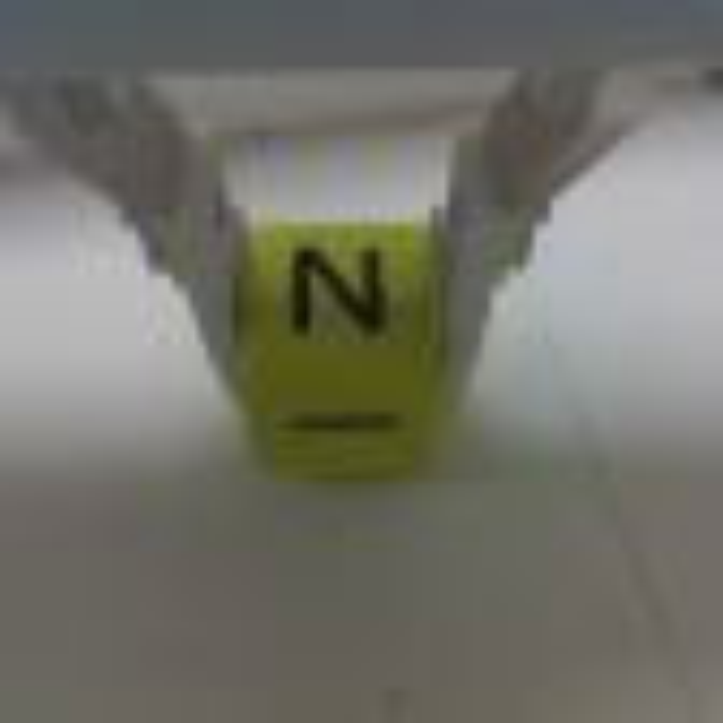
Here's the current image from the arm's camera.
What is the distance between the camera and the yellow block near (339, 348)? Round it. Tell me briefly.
Around 0.17 meters.
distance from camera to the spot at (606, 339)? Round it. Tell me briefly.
I'd say 0.20 meters.
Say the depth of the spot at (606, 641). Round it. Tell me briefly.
Estimated at 0.16 meters.
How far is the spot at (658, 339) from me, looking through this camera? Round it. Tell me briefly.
About 0.20 meters.
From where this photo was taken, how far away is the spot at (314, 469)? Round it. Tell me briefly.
Around 0.18 meters.
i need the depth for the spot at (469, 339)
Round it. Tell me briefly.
Approximately 0.18 meters.
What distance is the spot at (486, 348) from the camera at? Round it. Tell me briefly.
It's 0.20 meters away.
